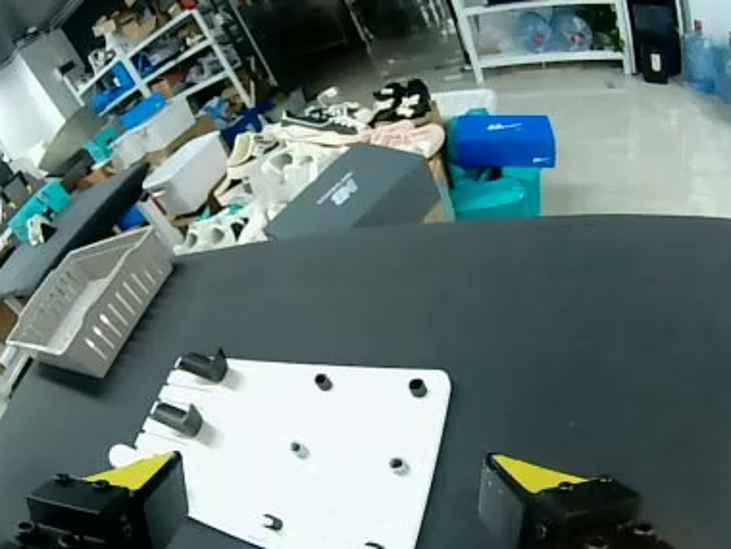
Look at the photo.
**Question:** What is the Euclidean distance between the board at (310,444) and pixel (185,226) in cm?
**Answer:** 168.0

**Question:** What is the Euclidean distance between pixel (547,191) and pixel (437,220) in cm?
**Answer:** 89.3

**Question:** What is the Euclidean distance between pixel (376,27) and pixel (66,372) in cm?
**Answer:** 469.8

**Question:** What is the Euclidean distance between pixel (433,332) and pixel (341,241) in cm?
**Answer:** 18.7

